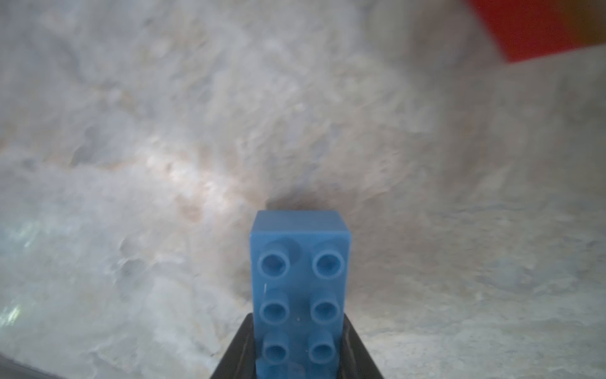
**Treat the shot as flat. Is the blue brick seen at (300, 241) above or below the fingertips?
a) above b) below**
a

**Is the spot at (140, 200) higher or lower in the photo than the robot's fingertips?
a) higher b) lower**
a

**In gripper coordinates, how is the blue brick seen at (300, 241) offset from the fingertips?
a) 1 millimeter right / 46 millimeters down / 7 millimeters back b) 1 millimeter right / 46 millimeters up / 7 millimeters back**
b

